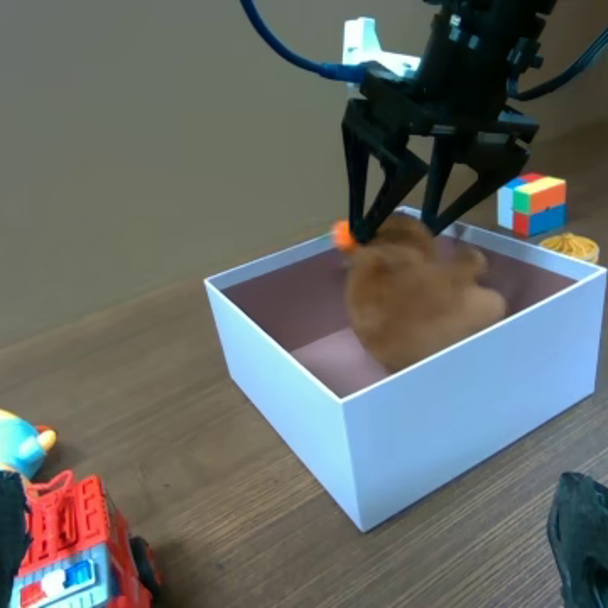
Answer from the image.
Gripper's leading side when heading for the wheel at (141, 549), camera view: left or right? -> Left
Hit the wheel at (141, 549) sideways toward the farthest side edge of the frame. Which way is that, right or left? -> Right
